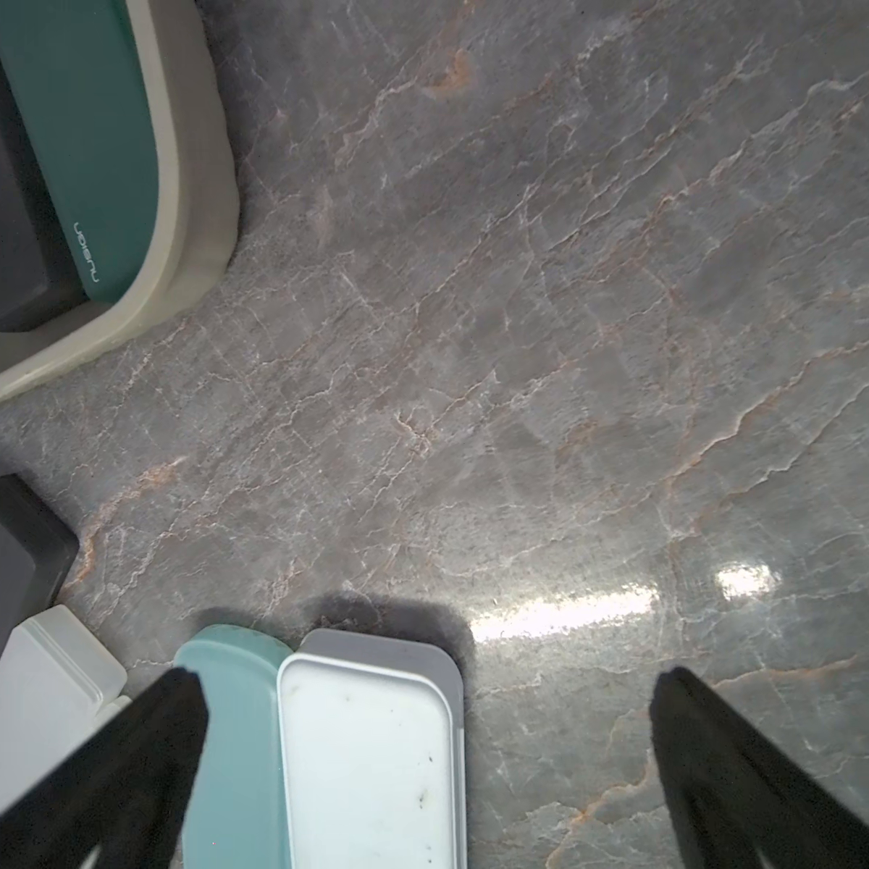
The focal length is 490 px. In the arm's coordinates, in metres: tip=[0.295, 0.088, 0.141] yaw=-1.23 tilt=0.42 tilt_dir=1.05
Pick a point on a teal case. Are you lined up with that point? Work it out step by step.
Teal case: at (64, 43)
Going straight down, the gripper lands at: (504, 502)
Gap right in the picture ≈ -0.191 m
Gap up in the picture ≈ 0.186 m
Picture right, in the arm's axes = (cos(yaw), sin(yaw)) = (cos(-1.23), sin(-1.23)) = (0.334, -0.942)
Picture up, in the arm's axes = (-sin(yaw), cos(yaw)) = (0.942, 0.334)
Move = gap right × picture right + gap up × picture up = -0.191 × (0.334, -0.942) + 0.186 × (0.942, 0.334) = (0.111, 0.242) m
Goal = tip + move = (0.295, 0.088) + (0.111, 0.242) = (0.406, 0.330) m
Length of the move = √(0.111² + 0.242²) = 0.266 m
Lined up (within 0.02 m)? 0.266 ≥ 0.02, so no
